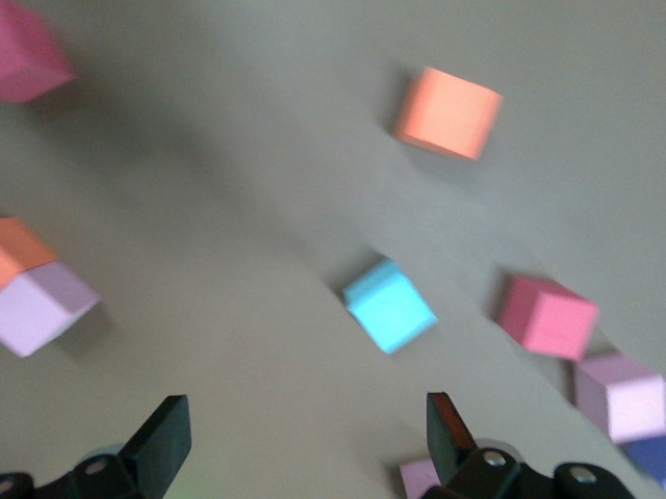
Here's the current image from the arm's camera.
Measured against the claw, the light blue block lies right.
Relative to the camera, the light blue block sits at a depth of 386 mm.
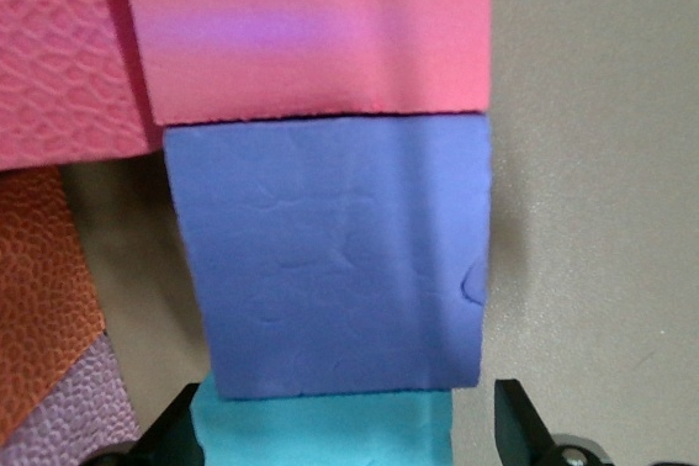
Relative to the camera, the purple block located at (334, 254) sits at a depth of 94 mm.
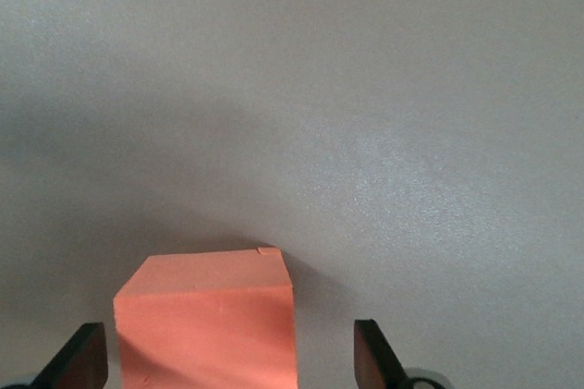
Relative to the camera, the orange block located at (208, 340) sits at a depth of 146 mm.
